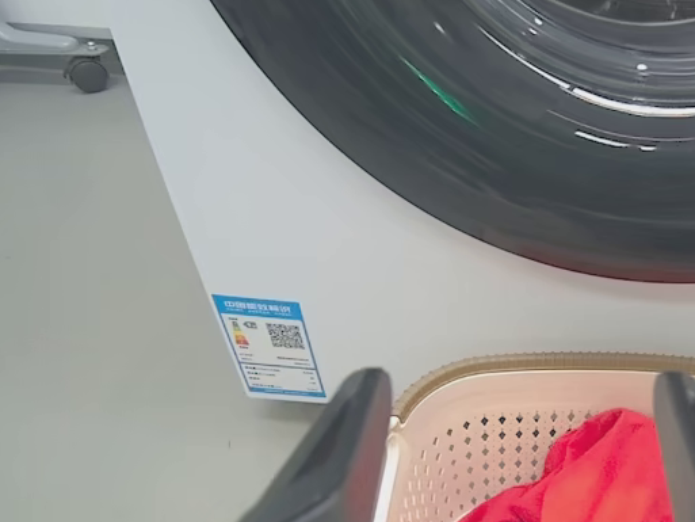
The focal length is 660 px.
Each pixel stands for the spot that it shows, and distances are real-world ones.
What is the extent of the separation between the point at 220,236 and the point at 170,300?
210 millimetres

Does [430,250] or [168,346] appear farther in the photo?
[168,346]

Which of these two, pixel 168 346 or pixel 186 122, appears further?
pixel 168 346

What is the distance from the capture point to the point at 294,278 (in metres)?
0.498

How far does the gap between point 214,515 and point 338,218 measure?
0.220 metres

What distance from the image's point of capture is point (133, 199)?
0.828m

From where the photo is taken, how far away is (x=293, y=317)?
20.35 inches

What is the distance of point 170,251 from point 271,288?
0.870 feet

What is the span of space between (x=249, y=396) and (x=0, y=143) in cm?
56.4

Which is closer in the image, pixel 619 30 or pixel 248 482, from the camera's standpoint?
pixel 619 30

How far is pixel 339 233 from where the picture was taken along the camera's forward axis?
18.42 inches

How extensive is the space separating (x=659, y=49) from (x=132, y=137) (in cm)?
74.1

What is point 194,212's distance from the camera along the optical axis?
0.482 metres

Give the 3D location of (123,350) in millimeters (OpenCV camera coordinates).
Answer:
(-183, 78, 627)

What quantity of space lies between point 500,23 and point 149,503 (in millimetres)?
389

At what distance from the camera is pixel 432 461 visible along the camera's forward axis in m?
0.421

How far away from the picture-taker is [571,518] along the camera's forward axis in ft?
1.126

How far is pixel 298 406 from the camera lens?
56.0cm

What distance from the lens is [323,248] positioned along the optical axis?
1.569 feet

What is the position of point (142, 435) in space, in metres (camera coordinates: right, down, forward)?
(-0.150, 0.133, 0.548)

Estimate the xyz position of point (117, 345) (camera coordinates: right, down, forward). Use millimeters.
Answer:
(-190, 74, 634)
